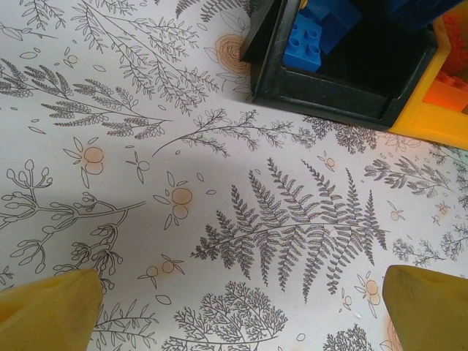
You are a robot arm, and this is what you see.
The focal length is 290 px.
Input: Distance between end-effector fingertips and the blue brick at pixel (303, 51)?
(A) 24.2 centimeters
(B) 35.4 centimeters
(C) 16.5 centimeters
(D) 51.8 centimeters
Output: (C) 16.5 centimeters
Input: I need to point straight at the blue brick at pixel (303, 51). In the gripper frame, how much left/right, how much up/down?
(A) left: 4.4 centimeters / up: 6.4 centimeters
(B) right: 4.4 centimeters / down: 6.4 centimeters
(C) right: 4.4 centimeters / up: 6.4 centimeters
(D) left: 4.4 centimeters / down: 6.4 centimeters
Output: (C) right: 4.4 centimeters / up: 6.4 centimeters
